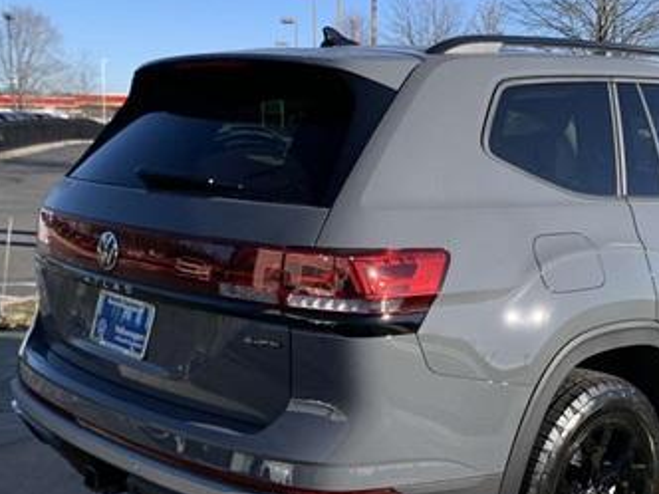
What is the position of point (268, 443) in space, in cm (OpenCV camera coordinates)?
(-16, 52, 261)

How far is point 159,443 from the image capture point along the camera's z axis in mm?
2871

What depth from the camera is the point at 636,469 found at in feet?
10.7

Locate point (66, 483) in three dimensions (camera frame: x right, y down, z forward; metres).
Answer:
(-1.16, 1.05, 4.49)

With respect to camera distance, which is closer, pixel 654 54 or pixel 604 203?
pixel 604 203

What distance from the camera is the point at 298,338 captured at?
257cm

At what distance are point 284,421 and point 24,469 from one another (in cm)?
249

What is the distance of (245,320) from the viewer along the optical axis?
2.67 m

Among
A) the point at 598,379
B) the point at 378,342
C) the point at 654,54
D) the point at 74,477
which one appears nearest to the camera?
the point at 378,342

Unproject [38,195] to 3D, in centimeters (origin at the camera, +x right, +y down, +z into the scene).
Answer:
(-737, -129, 2631)

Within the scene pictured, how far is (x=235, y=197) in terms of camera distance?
2.83 m

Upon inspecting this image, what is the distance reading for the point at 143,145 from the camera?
3396mm

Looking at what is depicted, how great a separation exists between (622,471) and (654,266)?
2.33 ft

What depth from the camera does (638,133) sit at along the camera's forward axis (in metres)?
3.43

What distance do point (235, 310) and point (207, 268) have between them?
15cm

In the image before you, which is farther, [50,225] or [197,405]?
[50,225]

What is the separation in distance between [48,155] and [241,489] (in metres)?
43.4

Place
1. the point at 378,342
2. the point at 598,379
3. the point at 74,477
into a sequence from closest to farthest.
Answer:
the point at 378,342
the point at 598,379
the point at 74,477

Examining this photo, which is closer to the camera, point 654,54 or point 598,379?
point 598,379

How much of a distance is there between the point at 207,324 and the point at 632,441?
1499 mm

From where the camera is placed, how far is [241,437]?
2.67m

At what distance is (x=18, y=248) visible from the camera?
1518cm

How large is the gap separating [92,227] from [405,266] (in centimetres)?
115
